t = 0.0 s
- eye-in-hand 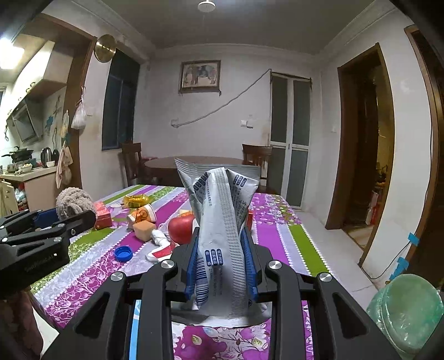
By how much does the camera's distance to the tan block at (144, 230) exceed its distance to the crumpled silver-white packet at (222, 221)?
Approximately 0.23m
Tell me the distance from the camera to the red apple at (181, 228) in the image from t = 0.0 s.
Approximately 0.31m
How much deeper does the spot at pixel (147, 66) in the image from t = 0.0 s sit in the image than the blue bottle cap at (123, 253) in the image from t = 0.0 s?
Approximately 1.64m
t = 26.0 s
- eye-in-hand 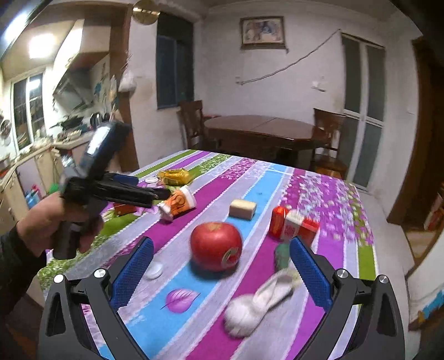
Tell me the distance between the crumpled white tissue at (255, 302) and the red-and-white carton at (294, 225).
Approximately 0.14m
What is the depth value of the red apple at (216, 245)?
Approximately 0.20m
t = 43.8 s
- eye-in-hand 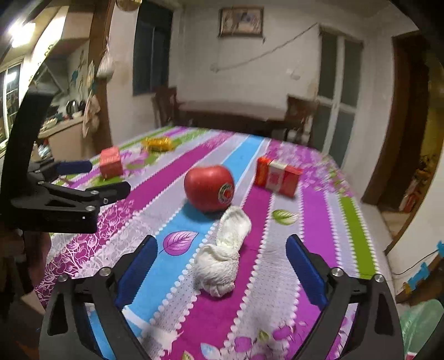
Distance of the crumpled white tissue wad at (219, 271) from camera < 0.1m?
No
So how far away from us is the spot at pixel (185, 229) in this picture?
Approximately 0.23m
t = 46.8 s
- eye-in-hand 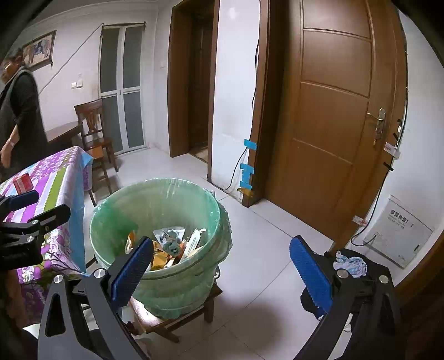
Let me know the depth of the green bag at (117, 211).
Approximately 0.31m
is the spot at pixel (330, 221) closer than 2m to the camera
Yes
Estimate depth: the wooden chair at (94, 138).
Approximately 1.77m
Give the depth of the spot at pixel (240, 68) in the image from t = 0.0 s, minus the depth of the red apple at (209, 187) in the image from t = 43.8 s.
1.75m
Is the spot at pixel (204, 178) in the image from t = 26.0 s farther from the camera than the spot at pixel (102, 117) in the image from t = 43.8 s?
No
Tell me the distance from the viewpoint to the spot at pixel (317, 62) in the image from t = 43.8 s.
Approximately 1.40m
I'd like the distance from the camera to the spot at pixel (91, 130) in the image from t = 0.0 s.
Approximately 1.22m
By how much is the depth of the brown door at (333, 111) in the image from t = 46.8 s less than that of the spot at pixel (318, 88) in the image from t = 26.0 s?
0.68m
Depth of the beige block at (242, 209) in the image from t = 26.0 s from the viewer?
Approximately 0.33m
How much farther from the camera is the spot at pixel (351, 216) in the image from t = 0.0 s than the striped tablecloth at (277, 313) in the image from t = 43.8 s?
1.72m
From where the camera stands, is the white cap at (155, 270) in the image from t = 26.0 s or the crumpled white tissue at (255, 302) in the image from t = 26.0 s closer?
The crumpled white tissue
